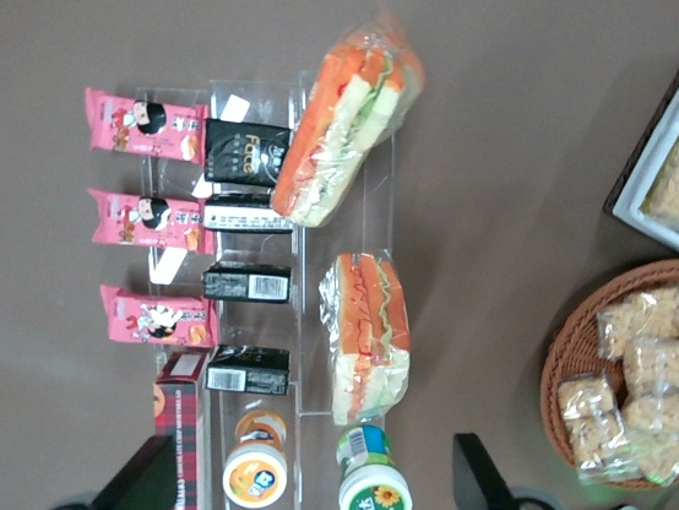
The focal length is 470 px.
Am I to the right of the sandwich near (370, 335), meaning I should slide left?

no

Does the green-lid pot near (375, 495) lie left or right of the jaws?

right

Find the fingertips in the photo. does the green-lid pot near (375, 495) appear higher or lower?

lower

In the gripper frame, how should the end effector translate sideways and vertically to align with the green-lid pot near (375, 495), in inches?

right by 1.1in, then down by 5.3in

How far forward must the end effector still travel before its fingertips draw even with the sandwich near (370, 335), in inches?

6.4in

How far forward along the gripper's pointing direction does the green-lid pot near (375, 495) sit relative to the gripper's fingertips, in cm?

18.2cm

